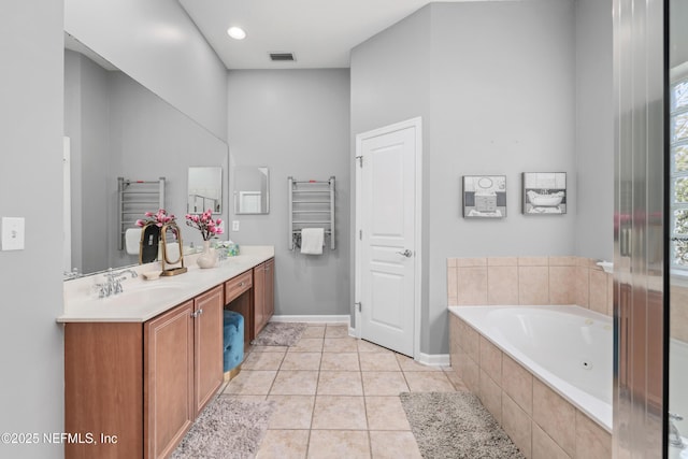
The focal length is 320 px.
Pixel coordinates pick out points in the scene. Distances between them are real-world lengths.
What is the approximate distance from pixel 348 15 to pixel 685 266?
3.02 metres

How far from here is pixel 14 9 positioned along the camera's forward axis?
1.13m

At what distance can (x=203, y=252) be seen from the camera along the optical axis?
9.08ft

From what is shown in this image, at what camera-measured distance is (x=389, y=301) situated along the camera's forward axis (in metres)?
2.91

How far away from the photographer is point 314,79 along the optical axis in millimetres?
3658

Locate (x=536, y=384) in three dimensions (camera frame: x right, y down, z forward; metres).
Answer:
(0.90, 0.73, 1.49)

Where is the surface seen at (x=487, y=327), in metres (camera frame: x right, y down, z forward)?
(0.97, 0.66, 2.14)

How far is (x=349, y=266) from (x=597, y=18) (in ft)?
9.73

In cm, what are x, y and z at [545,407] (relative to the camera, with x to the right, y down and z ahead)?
(91, 80, 144)

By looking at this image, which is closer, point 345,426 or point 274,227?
point 345,426

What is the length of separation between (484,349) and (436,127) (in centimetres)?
169

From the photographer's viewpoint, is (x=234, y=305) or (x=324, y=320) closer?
(x=234, y=305)

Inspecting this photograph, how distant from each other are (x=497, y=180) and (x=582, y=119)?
81cm

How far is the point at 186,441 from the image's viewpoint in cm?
167

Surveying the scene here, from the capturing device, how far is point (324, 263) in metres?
3.69

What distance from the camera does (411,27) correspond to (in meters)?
2.71

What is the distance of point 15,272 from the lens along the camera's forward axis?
1.14m

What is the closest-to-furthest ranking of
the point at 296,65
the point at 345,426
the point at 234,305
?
the point at 345,426, the point at 234,305, the point at 296,65

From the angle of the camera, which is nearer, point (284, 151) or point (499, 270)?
point (499, 270)

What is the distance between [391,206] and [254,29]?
2.07 m

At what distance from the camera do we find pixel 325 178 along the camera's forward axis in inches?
144

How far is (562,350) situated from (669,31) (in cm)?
244

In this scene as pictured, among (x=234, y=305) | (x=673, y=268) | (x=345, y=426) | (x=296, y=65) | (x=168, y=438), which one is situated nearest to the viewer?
(x=673, y=268)
